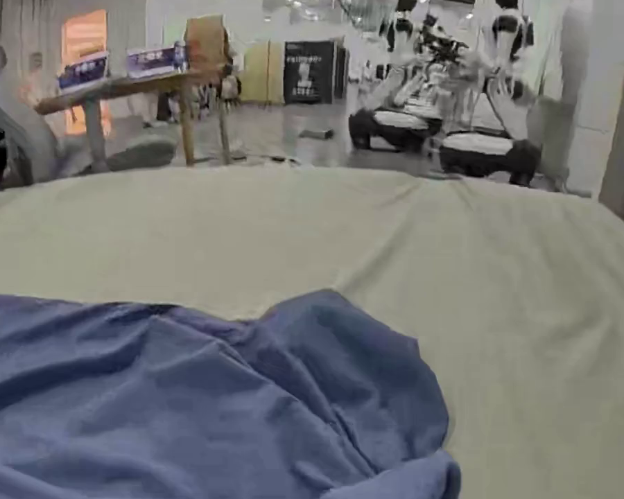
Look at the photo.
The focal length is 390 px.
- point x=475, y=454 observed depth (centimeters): 22.7
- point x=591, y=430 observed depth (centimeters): 23.1
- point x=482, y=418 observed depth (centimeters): 25.6
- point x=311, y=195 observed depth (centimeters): 75.3
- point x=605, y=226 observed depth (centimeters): 64.3
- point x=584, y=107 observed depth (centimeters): 224.7
